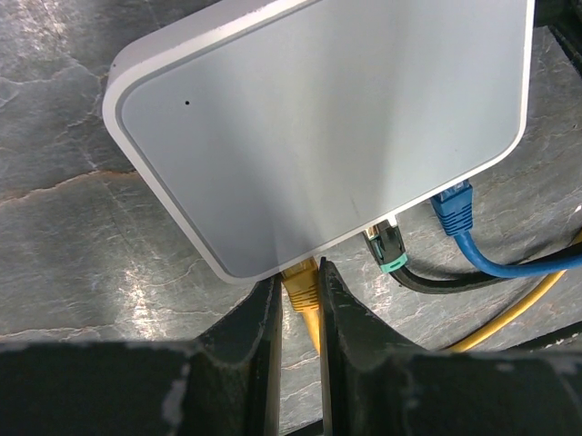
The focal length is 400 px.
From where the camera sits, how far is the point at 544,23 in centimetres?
11.0

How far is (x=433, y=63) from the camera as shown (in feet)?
0.31

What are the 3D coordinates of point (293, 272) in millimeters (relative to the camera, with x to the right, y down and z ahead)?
(1, 18, 129)

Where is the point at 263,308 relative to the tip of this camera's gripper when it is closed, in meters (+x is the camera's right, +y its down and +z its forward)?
(-0.011, 0.003, -0.054)

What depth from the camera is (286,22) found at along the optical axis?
80mm

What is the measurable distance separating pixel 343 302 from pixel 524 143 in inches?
4.62

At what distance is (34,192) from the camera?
0.11m

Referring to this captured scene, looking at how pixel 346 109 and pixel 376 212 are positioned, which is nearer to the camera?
pixel 346 109

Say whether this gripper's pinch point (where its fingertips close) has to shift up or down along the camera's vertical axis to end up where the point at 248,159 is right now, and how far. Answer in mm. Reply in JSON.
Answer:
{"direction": "up", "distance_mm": 33}

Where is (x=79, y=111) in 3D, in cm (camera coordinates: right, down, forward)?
(-5.2, -2.6, 9.9)

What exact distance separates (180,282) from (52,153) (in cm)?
5.9

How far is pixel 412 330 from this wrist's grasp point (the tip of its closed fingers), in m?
0.10

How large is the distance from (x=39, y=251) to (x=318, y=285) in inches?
3.32

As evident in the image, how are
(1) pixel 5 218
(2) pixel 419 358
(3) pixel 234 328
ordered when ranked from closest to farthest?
1. (2) pixel 419 358
2. (3) pixel 234 328
3. (1) pixel 5 218

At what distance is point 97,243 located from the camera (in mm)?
122

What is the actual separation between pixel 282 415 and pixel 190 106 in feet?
0.62

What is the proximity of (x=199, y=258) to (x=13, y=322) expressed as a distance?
61 millimetres

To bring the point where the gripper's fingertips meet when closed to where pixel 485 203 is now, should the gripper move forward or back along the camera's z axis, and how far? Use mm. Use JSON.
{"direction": "forward", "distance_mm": 24}

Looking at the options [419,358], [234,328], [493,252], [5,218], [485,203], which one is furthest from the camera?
[493,252]

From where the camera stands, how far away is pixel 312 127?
0.311 feet

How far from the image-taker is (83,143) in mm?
104

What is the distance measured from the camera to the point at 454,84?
9.8 centimetres

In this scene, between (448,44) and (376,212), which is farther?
(376,212)

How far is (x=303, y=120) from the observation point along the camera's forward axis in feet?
0.30

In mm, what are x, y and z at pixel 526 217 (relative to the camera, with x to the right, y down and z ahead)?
(118, 0, 192)

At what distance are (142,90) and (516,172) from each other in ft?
0.51
